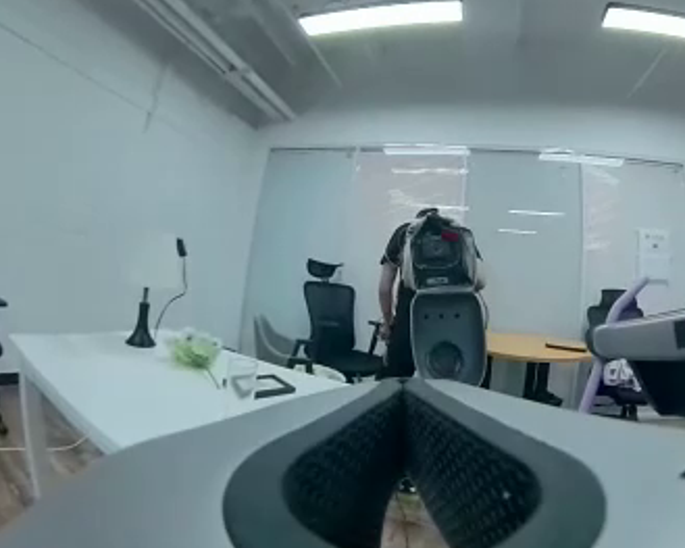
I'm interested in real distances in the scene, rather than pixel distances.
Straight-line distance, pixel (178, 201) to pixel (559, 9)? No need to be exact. 395 centimetres
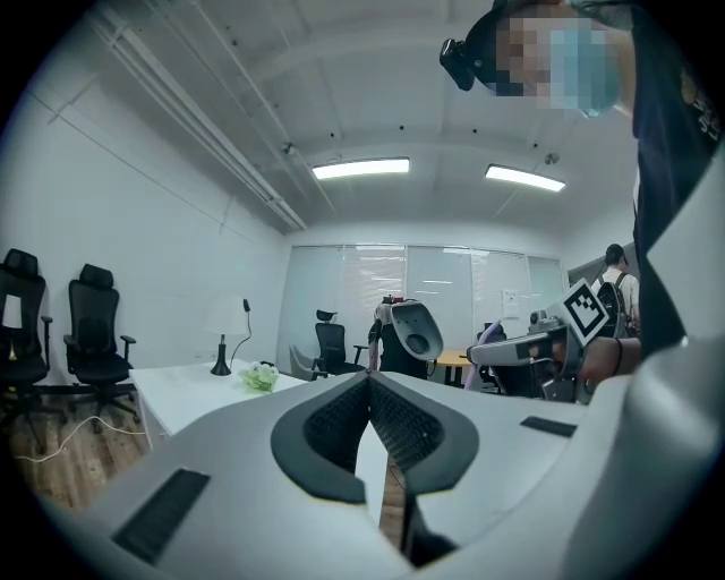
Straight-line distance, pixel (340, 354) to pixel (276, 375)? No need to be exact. 173 centimetres
